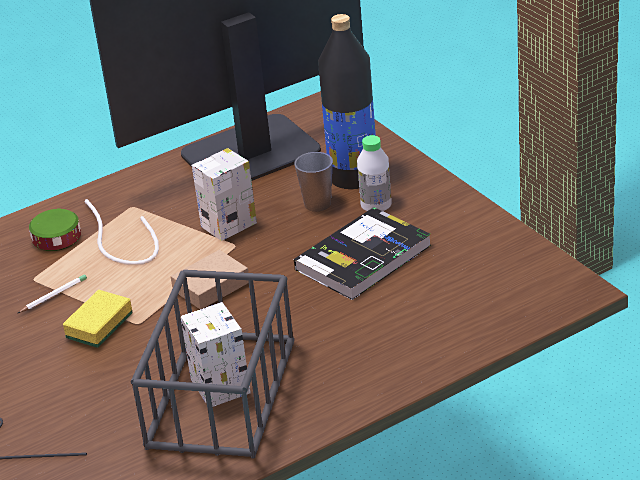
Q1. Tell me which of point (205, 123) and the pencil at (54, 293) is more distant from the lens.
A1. point (205, 123)

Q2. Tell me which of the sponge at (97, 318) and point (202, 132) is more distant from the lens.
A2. point (202, 132)

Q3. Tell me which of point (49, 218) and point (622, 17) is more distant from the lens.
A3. point (622, 17)

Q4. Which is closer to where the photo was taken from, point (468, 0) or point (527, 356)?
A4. point (527, 356)

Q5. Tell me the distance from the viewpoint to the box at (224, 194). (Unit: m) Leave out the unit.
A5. 2.70

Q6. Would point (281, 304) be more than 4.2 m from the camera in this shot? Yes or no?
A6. No.

